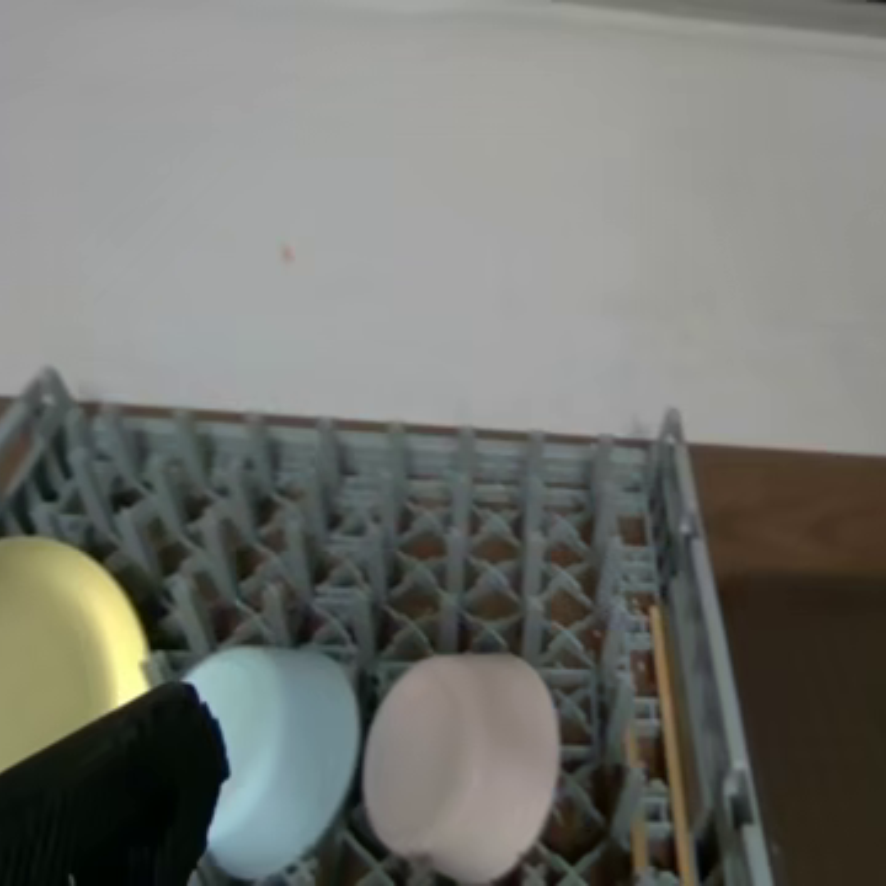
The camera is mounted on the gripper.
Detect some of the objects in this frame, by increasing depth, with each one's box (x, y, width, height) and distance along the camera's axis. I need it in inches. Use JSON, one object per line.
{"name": "pink cup", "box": [362, 655, 199, 229], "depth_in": 15.3}
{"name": "light blue cup", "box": [185, 647, 177, 232], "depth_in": 15.5}

